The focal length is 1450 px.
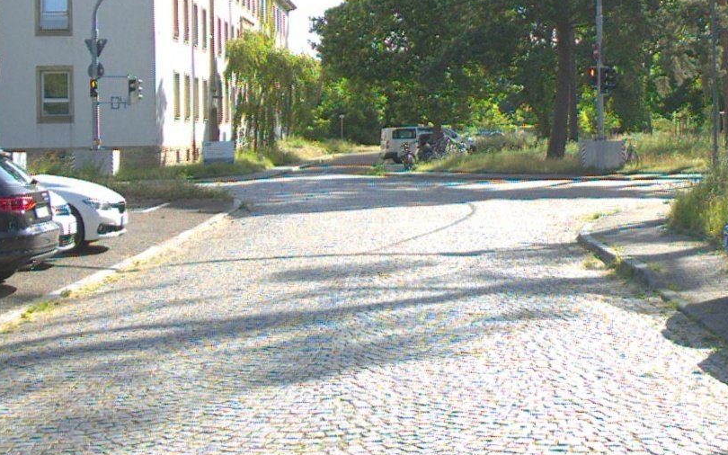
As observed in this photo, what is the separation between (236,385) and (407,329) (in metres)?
2.49

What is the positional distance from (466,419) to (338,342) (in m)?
3.08

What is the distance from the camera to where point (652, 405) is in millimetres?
8096

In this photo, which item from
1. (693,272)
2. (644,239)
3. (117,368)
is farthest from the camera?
(644,239)

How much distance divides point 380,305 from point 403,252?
544 centimetres

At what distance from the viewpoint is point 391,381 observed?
8900mm

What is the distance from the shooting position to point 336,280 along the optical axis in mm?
15247

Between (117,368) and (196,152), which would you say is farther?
(196,152)

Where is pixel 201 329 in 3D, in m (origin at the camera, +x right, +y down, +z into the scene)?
(-1.30, 0.77, 11.78)

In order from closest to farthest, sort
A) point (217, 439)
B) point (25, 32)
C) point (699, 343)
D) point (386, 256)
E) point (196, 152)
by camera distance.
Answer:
point (217, 439), point (699, 343), point (386, 256), point (25, 32), point (196, 152)

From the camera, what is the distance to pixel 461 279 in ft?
49.6

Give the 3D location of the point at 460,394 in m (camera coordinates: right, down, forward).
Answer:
(0.57, 0.92, 8.52)

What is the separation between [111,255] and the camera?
19692 mm

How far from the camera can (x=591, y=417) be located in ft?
25.6

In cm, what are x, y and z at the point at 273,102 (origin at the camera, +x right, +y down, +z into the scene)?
(-496, -655, 7974)

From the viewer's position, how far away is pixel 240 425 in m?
7.64

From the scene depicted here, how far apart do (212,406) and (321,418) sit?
78cm

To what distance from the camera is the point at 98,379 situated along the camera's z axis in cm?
941

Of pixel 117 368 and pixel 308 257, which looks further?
pixel 308 257

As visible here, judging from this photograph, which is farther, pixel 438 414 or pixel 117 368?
pixel 117 368

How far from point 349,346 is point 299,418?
8.61 feet

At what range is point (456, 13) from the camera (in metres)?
55.4

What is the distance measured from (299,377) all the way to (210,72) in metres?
68.4
